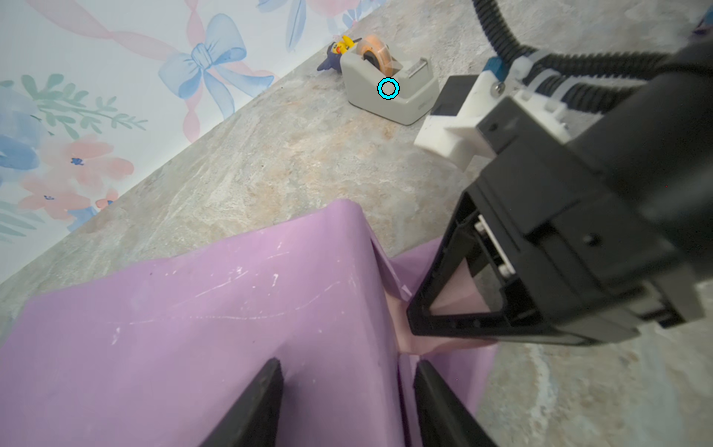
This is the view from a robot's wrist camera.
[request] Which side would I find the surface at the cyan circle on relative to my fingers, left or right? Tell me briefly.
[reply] I'd say right.
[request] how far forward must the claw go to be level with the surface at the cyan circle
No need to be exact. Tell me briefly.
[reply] Approximately 24cm.
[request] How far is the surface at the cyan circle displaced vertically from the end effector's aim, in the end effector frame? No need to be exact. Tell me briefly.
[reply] The surface at the cyan circle is 9cm up.
